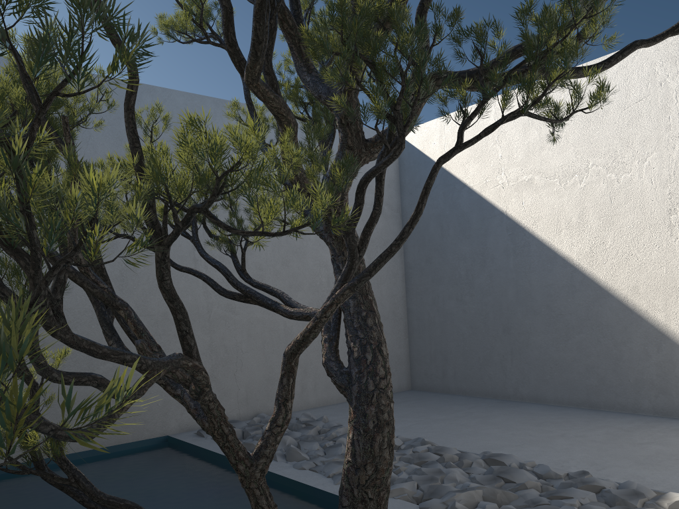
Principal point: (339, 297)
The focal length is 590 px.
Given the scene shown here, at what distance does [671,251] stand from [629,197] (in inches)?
20.1

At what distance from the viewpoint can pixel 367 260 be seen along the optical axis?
5.96m

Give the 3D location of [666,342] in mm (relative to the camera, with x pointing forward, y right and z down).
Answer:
(4246, 2364, 328)

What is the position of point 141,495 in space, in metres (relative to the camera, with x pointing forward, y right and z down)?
(3.24, -1.09, 1.10)

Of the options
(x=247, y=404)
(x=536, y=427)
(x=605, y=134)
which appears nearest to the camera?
(x=536, y=427)

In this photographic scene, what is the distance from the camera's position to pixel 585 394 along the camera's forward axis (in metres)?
4.74

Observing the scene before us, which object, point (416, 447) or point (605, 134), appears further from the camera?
point (605, 134)

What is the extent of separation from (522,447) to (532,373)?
1.60 metres

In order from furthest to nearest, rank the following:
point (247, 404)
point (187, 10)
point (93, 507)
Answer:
point (247, 404) → point (187, 10) → point (93, 507)

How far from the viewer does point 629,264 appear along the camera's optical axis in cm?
443

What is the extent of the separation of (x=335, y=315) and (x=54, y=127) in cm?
109

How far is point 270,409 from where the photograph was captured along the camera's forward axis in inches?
203

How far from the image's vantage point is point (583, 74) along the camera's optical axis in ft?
5.49

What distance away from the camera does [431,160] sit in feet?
19.5

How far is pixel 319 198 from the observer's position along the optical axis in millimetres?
963

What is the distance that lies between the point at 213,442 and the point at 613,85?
4029mm

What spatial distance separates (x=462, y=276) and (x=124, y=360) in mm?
4915

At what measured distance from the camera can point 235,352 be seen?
4975mm

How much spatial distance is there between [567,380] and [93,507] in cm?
411

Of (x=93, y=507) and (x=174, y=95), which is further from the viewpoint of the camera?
(x=174, y=95)

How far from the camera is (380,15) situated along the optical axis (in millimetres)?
1518

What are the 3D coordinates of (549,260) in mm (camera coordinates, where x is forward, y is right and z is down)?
(4949, 1771, -312)

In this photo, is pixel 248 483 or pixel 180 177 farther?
pixel 248 483
